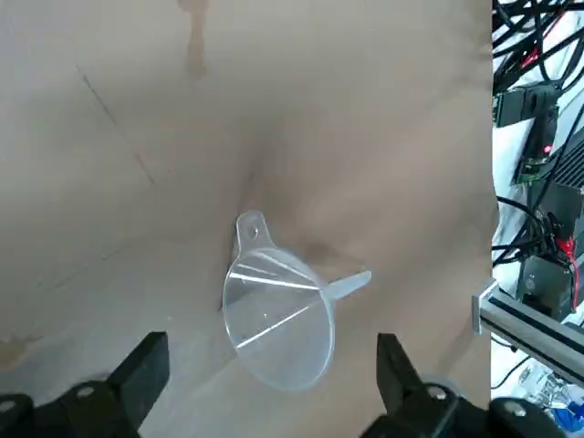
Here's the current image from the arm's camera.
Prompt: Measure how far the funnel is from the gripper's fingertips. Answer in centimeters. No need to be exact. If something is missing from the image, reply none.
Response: Approx. 9cm.

